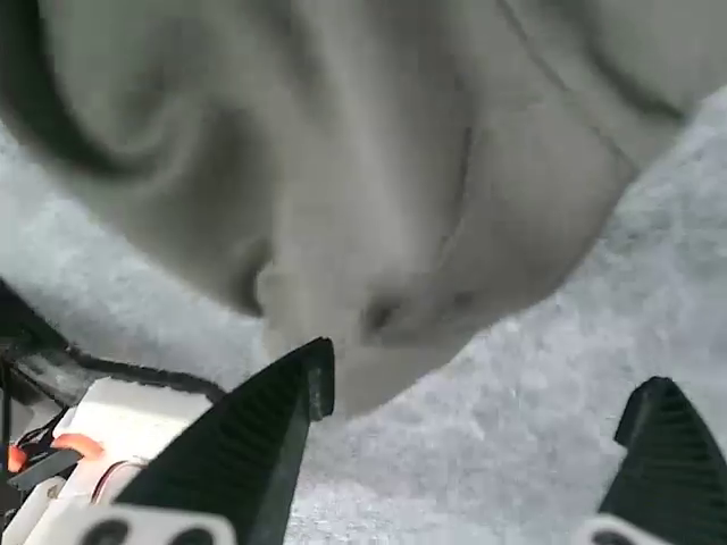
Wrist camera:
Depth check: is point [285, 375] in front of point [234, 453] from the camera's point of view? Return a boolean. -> False
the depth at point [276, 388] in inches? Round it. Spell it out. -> Four inches
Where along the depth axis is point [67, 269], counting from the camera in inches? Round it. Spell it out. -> Eight inches
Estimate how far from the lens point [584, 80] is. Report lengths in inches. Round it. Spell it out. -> Five inches
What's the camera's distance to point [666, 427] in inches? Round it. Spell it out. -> Four inches
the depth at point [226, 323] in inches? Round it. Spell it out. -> Eight inches
